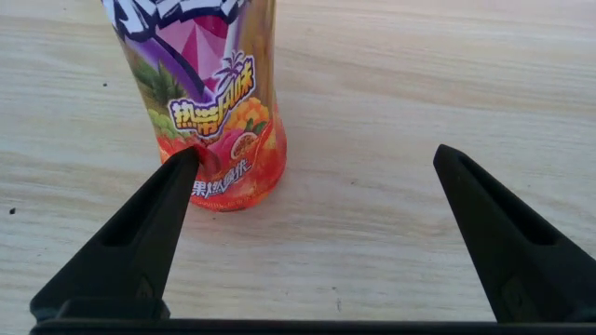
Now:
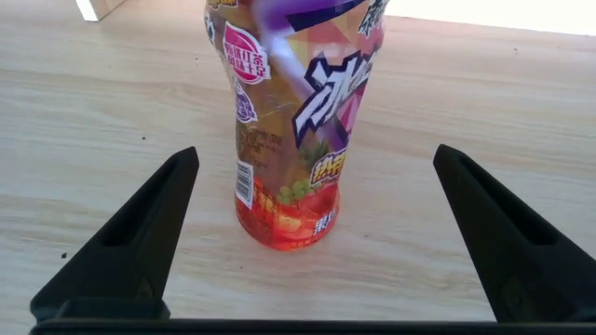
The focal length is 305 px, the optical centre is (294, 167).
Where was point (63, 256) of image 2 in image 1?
[11, 212]
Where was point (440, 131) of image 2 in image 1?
[436, 73]
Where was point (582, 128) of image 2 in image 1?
[589, 69]
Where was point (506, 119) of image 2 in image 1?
[507, 60]
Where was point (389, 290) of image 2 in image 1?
[378, 238]
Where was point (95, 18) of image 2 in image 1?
out of view
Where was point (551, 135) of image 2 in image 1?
[556, 76]
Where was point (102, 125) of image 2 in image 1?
[58, 71]
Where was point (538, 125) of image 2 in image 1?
[542, 66]
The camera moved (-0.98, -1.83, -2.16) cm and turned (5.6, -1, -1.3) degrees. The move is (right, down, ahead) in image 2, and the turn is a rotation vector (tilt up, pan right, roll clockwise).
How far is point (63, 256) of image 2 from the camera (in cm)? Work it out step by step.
Same point in image 1: (11, 212)
Lens distortion: small
Without the rotation = (11, 212) rotated by (-5.6, 1, 1.3) degrees = (14, 236)
Disparity in x = 14 − 63 = -49 px
Pixels from centre = 14 − 294 = -280 px
Depth = (focal length × move right − pixels from centre × move ahead) / disparity = (305 × (-0.98) − (-280) × (-2.16)) / (-49) = (-298.9 − 604.8) / (-49) = -903.7 / (-49) = 18.4 cm
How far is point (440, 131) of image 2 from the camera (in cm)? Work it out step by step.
Same point in image 1: (436, 73)
Lens distortion: small
Without the rotation = (436, 73) rotated by (-5.6, 1, 1.3) degrees = (441, 107)
Disparity in y = 107 − 131 = -24 px
Pixels from centre = 107 − 167 = -60 px
Depth = (focal length × move down − pixels from centre × move ahead) / disparity = (305 × (-1.83) − (-60) × (-2.16)) / (-24) = (-558.15 − 129.6) / (-24) = -687.75 / (-24) = 28.7 cm
